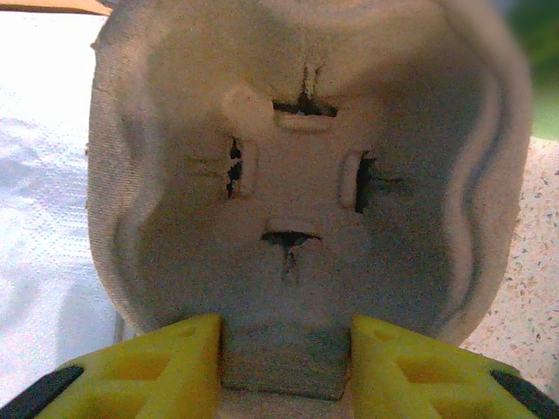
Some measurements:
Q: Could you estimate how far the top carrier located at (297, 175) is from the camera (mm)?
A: 122 millimeters, roughly.
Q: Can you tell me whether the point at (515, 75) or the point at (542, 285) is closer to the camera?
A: The point at (515, 75) is closer.
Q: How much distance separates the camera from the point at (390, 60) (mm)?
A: It's about 95 millimeters away.
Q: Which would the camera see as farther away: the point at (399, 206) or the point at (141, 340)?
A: Looks like the point at (399, 206).
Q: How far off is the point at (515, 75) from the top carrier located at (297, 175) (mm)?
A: Estimated: 68 millimeters.
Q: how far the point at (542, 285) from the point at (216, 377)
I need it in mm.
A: Best guess: 172 millimeters.
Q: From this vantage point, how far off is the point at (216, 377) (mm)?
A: I'd say 84 millimeters.
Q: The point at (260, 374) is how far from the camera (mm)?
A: I'd say 86 millimeters.
